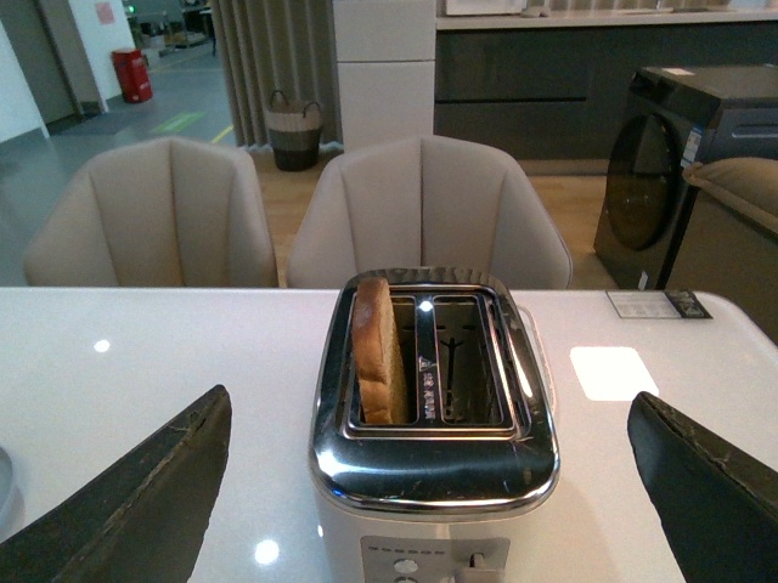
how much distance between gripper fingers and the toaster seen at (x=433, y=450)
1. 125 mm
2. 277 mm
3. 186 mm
3.
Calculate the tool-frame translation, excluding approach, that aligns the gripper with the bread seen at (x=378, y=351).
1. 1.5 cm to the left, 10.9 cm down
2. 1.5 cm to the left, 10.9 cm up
1.
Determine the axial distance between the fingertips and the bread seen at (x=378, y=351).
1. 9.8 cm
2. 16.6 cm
2.
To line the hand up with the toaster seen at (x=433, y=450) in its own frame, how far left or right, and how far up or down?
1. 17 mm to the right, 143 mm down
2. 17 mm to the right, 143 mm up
1.
